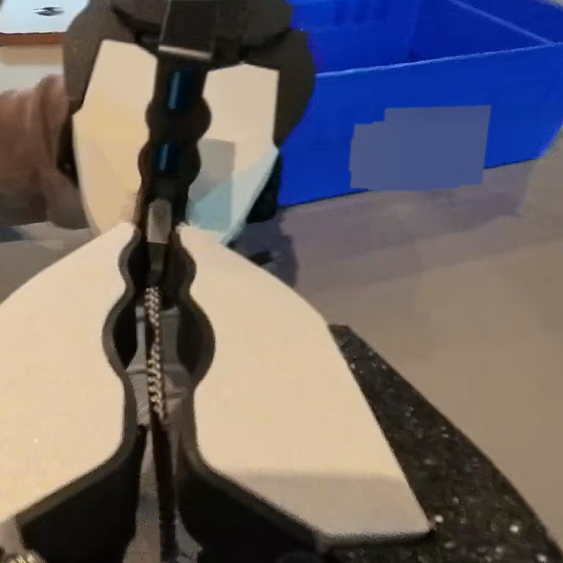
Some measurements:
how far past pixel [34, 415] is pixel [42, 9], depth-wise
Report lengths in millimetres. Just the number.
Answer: 556
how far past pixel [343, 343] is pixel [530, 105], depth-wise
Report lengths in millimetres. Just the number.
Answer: 343
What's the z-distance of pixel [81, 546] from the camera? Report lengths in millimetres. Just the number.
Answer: 67
